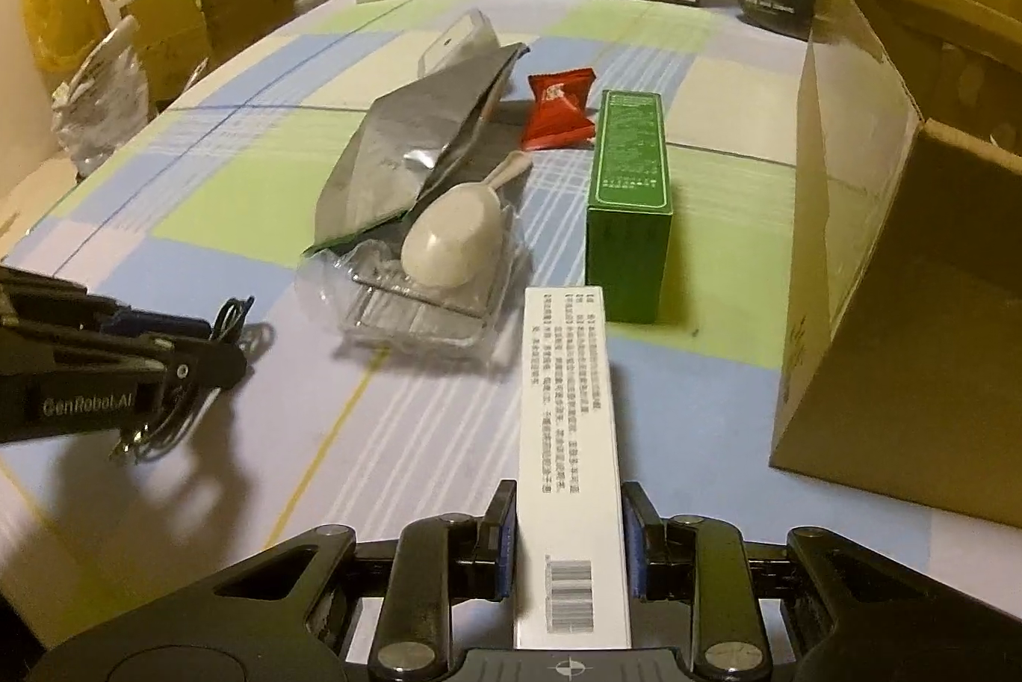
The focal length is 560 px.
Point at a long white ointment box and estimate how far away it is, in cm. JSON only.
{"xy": [566, 411], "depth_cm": 14.0}
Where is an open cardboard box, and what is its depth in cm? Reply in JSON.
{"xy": [967, 262], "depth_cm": 10.2}
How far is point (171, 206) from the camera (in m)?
0.302
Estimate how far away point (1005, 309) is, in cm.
10.5
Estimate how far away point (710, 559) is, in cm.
8.1
